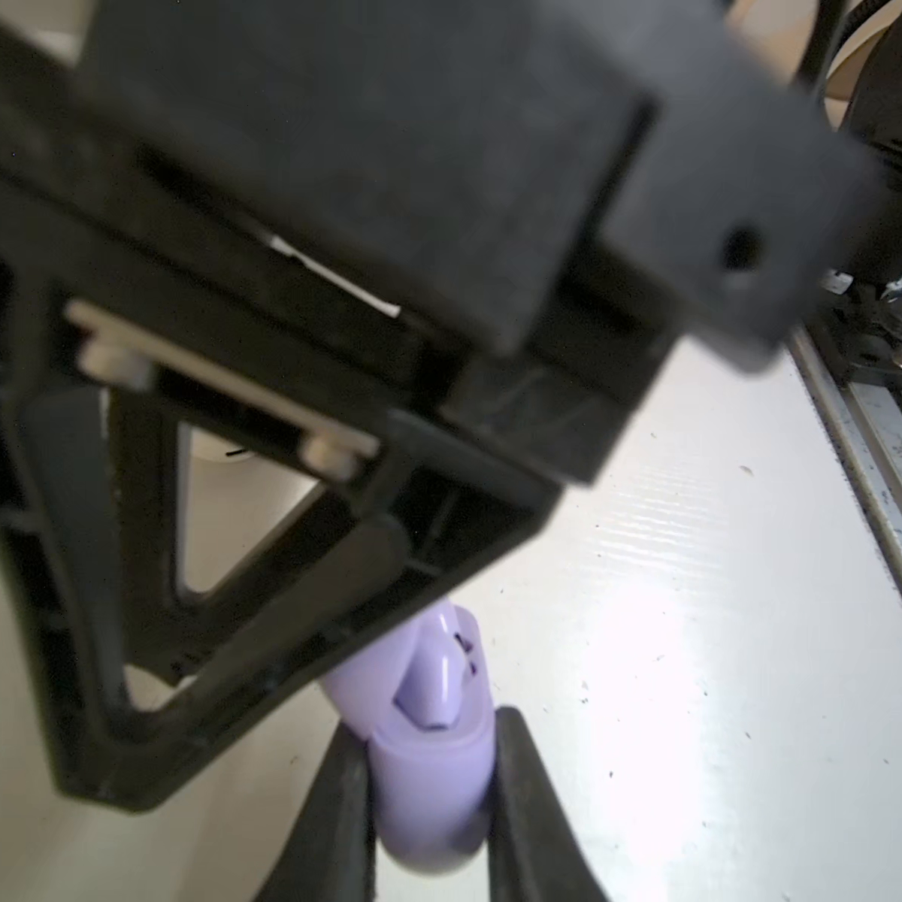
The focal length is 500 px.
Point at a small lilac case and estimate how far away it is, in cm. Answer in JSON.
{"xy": [432, 787], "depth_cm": 7.2}
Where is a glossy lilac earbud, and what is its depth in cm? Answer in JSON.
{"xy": [436, 678], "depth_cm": 8.0}
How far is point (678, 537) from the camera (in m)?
0.212
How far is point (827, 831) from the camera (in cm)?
15.3
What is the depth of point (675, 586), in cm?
19.8
